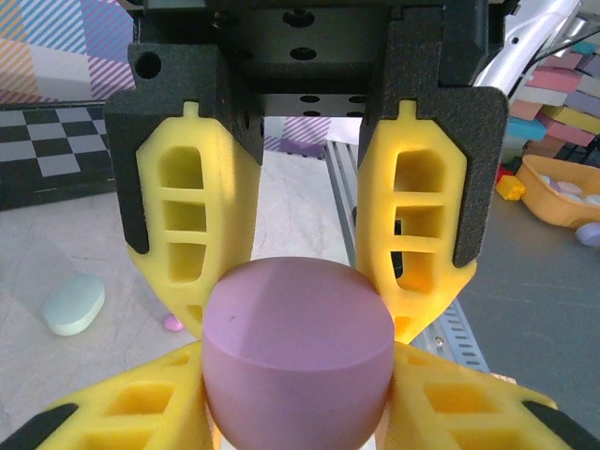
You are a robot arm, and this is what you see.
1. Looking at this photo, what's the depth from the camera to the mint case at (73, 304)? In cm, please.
33.4 centimeters.
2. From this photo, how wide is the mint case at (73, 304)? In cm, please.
4.2 centimeters.
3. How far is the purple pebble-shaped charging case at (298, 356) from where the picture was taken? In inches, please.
2.4 inches.
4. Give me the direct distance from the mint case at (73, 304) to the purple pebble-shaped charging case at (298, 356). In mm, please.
344 millimeters.
